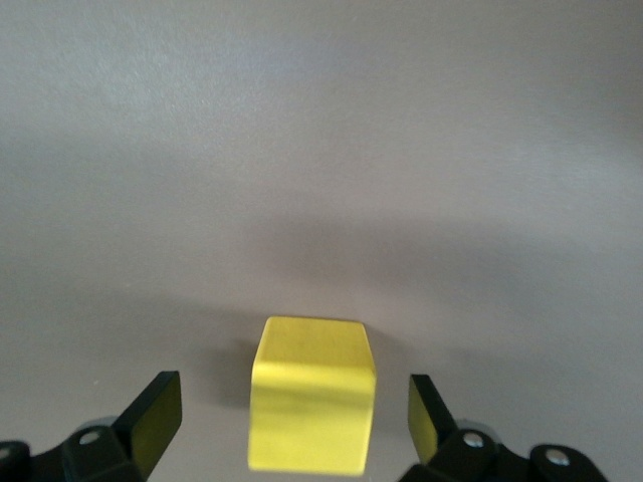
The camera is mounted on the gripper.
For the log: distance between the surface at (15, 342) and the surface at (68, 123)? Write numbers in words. five inches
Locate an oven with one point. no oven visible
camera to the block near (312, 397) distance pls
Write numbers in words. six inches
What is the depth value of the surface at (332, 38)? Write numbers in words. seven inches
